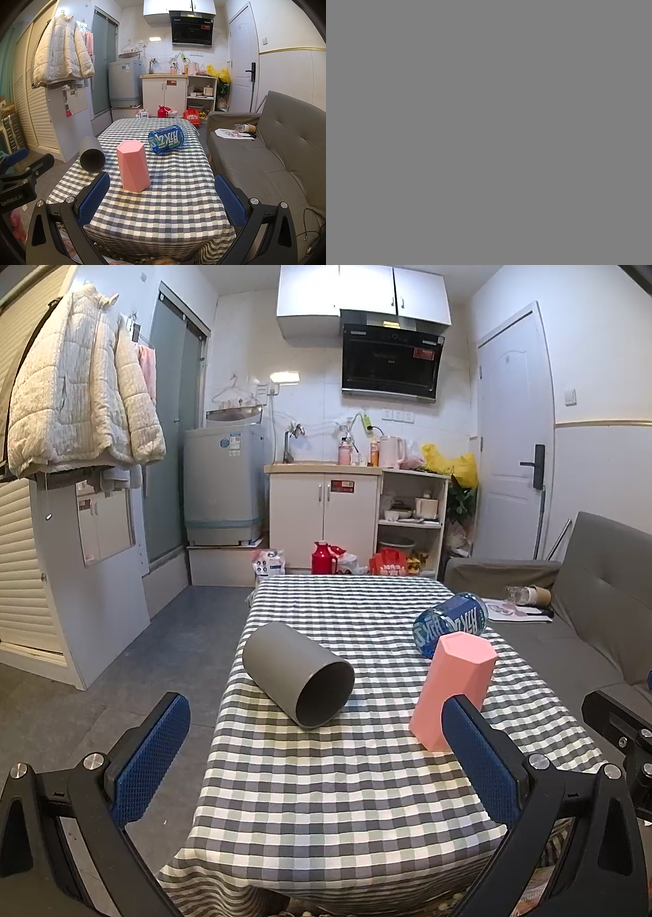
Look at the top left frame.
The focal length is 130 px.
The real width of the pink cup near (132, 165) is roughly 5 centimeters.
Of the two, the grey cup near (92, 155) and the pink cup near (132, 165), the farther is the grey cup.
